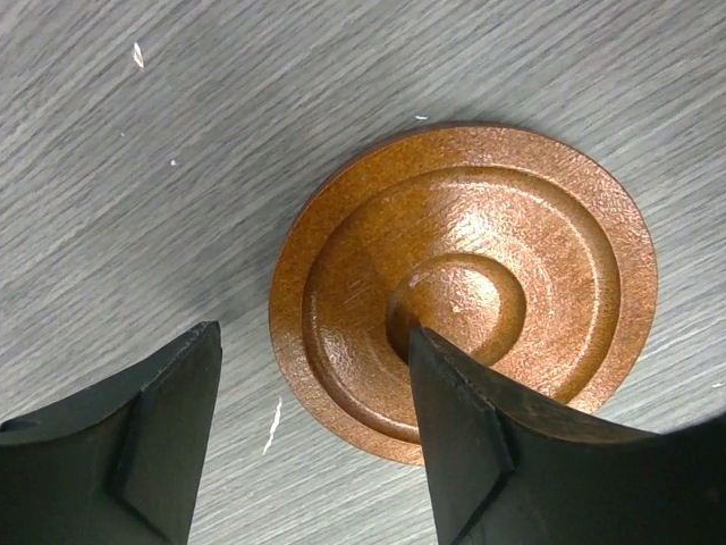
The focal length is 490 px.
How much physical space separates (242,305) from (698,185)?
0.135 metres

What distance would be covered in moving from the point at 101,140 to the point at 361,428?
0.386ft

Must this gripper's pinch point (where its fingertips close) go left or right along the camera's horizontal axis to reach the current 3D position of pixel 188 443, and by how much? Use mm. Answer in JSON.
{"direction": "left", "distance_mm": 26}

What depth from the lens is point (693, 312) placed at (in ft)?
0.522

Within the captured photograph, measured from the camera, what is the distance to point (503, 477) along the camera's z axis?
7.5 centimetres

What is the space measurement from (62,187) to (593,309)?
15.6 cm

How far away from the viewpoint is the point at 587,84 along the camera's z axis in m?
0.131

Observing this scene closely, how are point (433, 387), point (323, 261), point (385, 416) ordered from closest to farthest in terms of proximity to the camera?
point (433, 387) → point (323, 261) → point (385, 416)

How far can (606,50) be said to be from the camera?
5.04 inches

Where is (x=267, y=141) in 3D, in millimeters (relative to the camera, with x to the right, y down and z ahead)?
(-26, -36, 132)

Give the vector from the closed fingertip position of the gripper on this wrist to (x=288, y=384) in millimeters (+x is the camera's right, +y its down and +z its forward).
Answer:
(-8, 17, 5)

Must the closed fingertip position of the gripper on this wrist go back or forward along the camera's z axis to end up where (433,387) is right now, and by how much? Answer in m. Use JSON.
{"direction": "back", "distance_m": 0.031}

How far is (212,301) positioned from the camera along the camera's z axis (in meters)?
0.150

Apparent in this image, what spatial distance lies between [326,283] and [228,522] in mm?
113

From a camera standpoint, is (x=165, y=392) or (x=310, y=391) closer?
(x=165, y=392)

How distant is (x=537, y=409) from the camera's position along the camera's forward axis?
0.085m

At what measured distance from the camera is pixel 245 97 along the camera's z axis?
0.417 feet

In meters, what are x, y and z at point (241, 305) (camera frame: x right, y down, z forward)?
(-0.038, 0.010, 0.151)

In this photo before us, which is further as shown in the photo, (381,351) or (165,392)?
(381,351)

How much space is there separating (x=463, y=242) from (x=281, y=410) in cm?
8.4

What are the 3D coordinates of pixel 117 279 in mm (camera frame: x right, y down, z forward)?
(-76, 2, 145)

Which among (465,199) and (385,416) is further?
(385,416)

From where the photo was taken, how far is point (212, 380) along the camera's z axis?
0.137m

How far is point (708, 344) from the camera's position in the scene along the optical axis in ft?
0.539

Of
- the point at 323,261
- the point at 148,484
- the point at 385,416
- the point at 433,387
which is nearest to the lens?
the point at 148,484

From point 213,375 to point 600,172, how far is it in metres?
0.118

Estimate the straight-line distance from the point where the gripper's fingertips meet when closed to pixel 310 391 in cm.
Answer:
2.0
